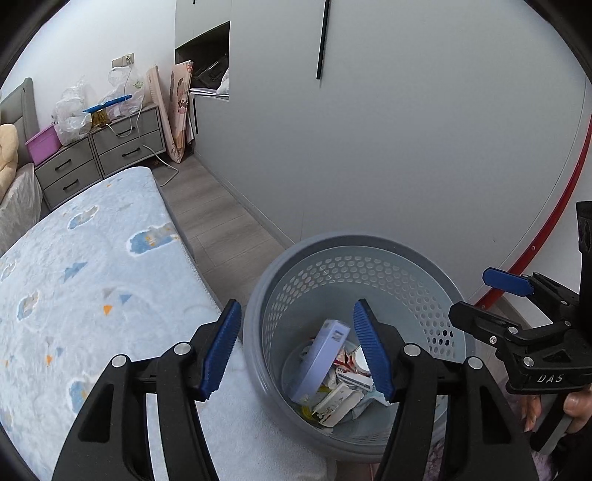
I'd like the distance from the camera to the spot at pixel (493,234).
Roughly 0.277 m from the viewpoint.
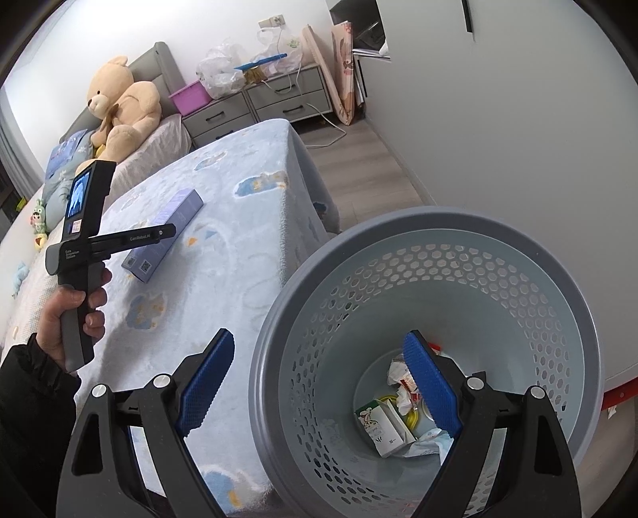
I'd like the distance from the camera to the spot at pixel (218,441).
Roughly 0.135 m from the viewpoint.
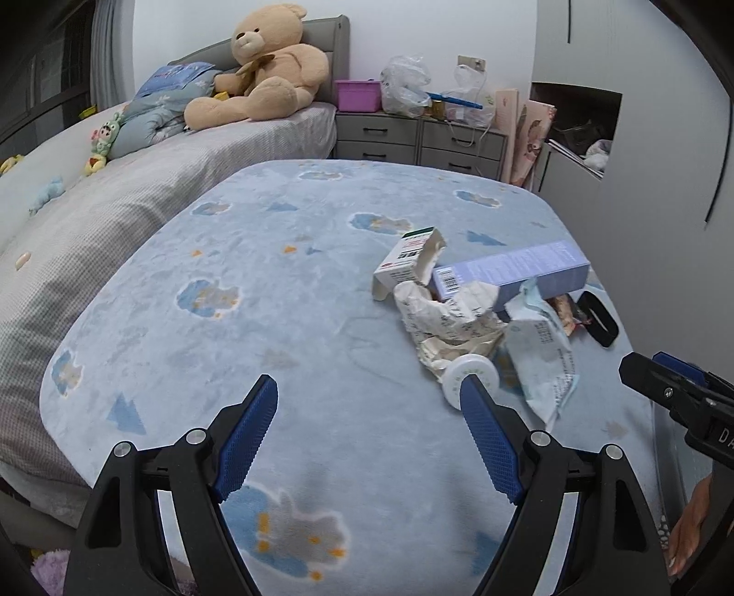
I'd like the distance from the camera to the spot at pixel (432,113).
Roughly 1.241 m from the viewpoint.
